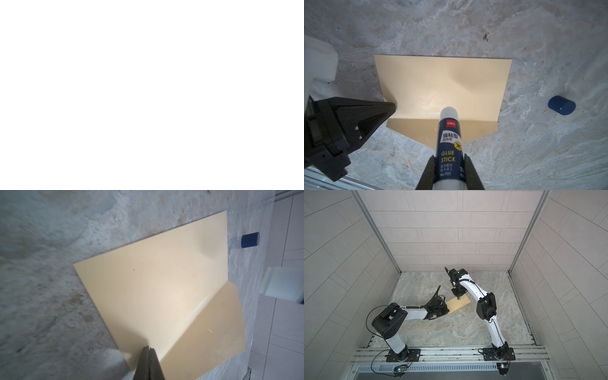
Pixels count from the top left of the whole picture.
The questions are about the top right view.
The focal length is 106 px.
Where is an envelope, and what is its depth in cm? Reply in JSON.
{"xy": [443, 82], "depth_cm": 18.6}
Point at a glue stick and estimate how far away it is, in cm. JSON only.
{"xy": [449, 140], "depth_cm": 9.6}
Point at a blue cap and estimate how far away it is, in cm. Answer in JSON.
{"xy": [561, 105], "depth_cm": 18.0}
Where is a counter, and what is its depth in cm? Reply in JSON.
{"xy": [534, 41], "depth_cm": 16.2}
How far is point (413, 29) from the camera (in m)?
0.157
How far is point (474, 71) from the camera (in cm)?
17.9
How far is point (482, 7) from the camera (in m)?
0.147
